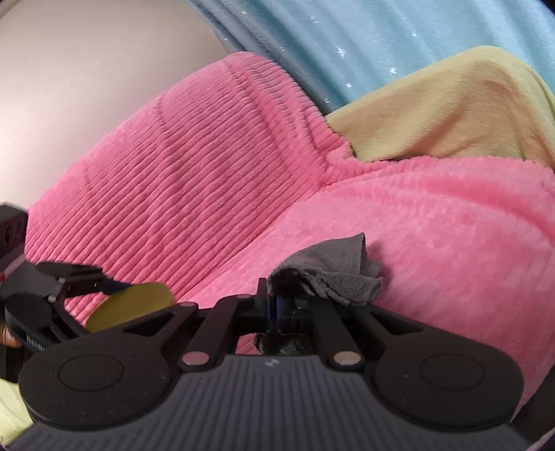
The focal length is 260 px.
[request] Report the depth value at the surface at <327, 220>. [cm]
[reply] 46.0 centimetres or so.
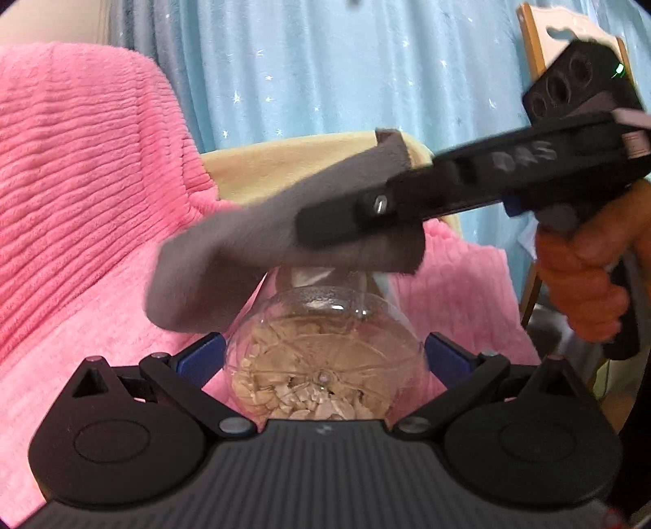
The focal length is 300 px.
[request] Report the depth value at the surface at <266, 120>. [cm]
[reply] 69.0 centimetres or so.
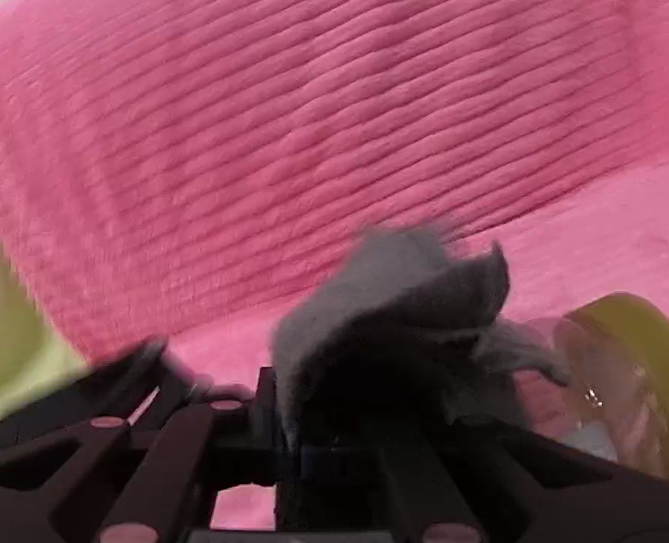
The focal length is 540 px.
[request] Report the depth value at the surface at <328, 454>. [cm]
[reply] 8.6 centimetres or so.
